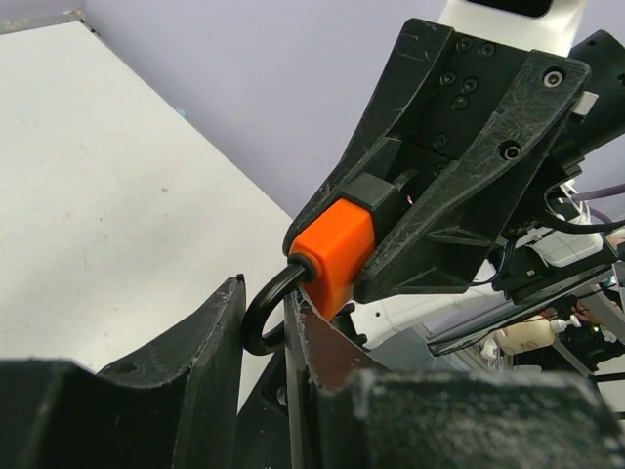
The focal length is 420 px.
| camera proximity point [191, 302] vs point [573, 30] | point [573, 30] |
| point [137, 248] depth value (inches) | 24.6 |
| point [529, 284] distance from lens (inches) | 20.6 |
| distance from camera to point [63, 298] (inches) | 20.4 |
| Euclidean distance point [529, 284] to point [63, 298] (inches) | 22.9 |
| nearer the camera, point [506, 55] or point [494, 309] | point [506, 55] |
| true distance point [137, 248] to point [506, 55] (inches) | 22.5 |
